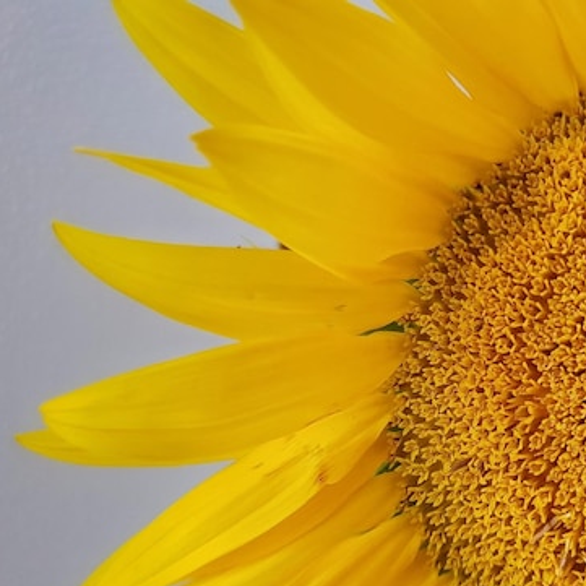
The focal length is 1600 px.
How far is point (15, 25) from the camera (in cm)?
36.5
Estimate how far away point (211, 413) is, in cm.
29.8
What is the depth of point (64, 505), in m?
0.380
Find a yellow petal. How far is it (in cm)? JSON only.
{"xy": [223, 396], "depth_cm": 29.8}
